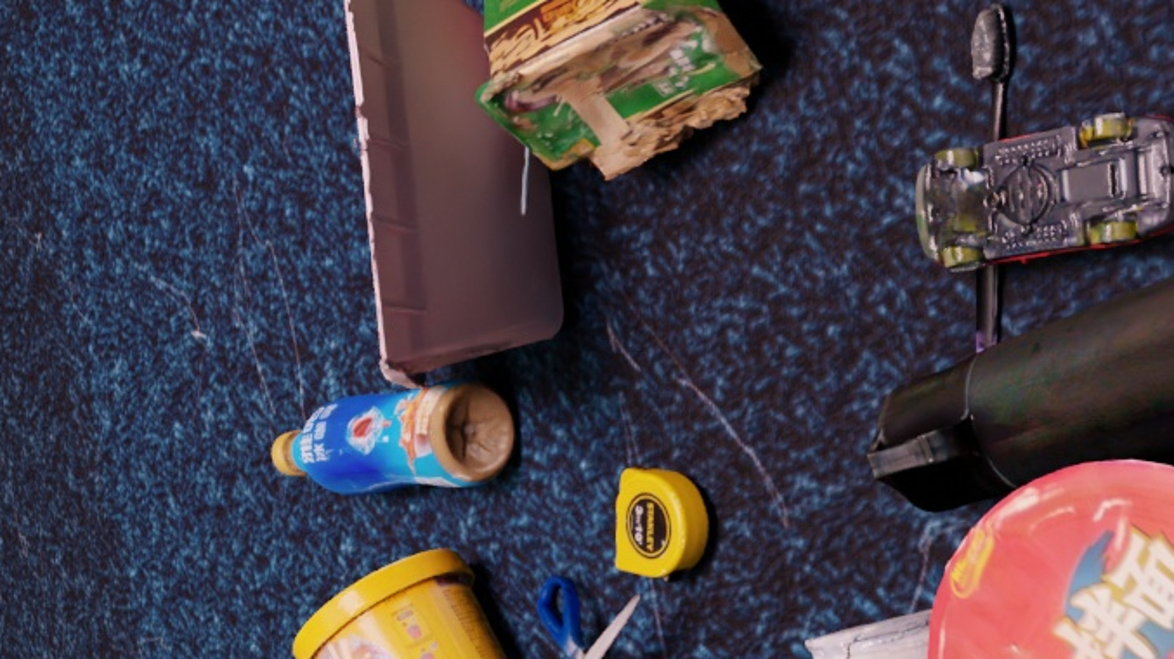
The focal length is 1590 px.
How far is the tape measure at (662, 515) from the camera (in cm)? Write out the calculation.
Edges: (660, 469), (660, 578)
Actual span ~ 5.9 cm
Apparent span = 578 - 469 = 109 px
Depth = focal length * actual span / apparent span = 1590 * 5.9 / 109 = 86.1 cm
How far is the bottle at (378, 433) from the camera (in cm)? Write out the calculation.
Edges: (270, 448), (516, 431)
Actual span ~ 15.7 cm
Apparent span = sqrt((516 - 270)**2 + (448 - 431)**2) = 247 px
Depth = focal length * actual span / apparent span = 1590 * 15.7 / 247 = 101.1 cm
